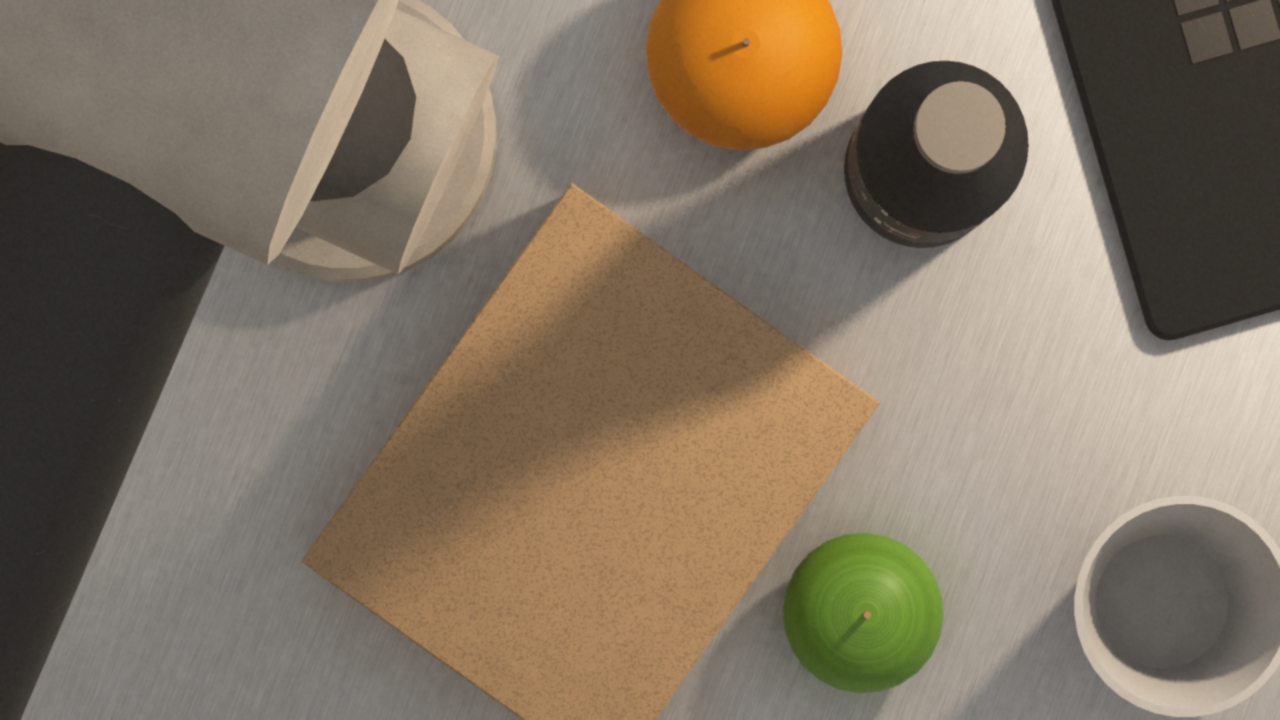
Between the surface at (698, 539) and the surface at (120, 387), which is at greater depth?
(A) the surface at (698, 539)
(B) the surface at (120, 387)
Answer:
(A)
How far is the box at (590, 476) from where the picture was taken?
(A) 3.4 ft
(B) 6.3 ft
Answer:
(B)
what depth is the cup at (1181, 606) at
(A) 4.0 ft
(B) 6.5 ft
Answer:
(B)
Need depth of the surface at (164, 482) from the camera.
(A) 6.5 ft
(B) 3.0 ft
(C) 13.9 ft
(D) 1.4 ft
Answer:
(A)
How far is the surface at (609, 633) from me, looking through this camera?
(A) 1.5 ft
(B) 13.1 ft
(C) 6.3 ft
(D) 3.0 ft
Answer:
(C)
